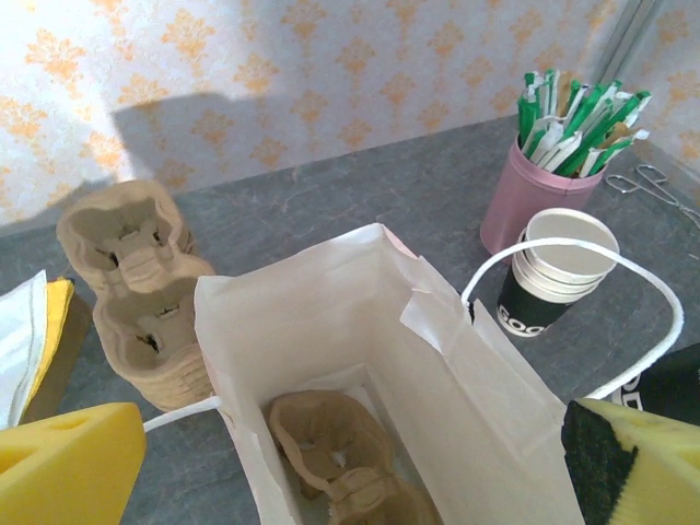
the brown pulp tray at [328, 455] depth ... 42.3 cm
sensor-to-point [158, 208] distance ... 42.2 cm
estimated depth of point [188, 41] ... 50.5 cm
